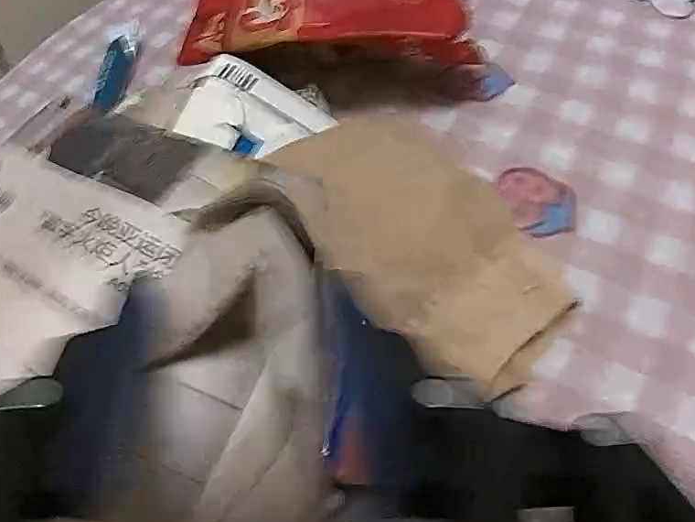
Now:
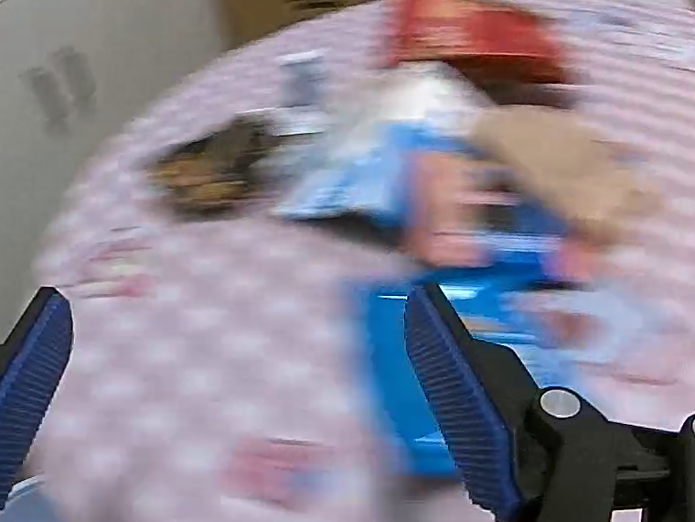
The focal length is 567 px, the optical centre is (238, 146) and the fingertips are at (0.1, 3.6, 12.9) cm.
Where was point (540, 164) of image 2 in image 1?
[374, 249]
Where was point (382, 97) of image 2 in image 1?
[145, 124]
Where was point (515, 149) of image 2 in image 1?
[329, 223]
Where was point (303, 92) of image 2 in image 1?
[107, 94]
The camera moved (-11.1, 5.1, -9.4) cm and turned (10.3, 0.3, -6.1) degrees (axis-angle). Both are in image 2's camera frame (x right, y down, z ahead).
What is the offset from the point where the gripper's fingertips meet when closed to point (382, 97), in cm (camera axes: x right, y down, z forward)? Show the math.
Match in image 1: (145, 124)
Lens distortion: small
Without the rotation = (145, 124) rotated by (-10.3, -0.3, 6.1) degrees = (139, 216)
Parallax in x = 139 − 382 = -243 px
Pixels from centre = 139 − 238 = -99 px
Depth = (focal length × move right − pixels from centre × move ahead) ÷ parallax = (567 × (-11.1) − (-99) × (-9.4)) ÷ (-243) = (-6293.7 − 930.6) ÷ (-243) = -7224.3 ÷ (-243) = 29.7 cm
Right of the camera ≈ 7.8 cm
Down from the camera ≈ -2.6 cm
Offset = (right, down, depth) − fingertips = (7.8, -2.6, 29.7) − (0.1, 3.6, 12.9) = (7.7, -6.2, 16.8) cm
Between the fingers? no
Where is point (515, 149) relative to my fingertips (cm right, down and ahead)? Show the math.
Match in image 1: (329, 223)
Lens distortion: too large to triangulate
Depth ≈ 24.0 cm
Right of the camera ≈ 12.8 cm
Down from the camera ≈ 0.2 cm
Offset = (right, down, depth) − fingertips = (12.8, 0.2, 24.0) − (0.1, 3.6, 12.9) = (12.7, -3.4, 11.1) cm
Between the fingers? no
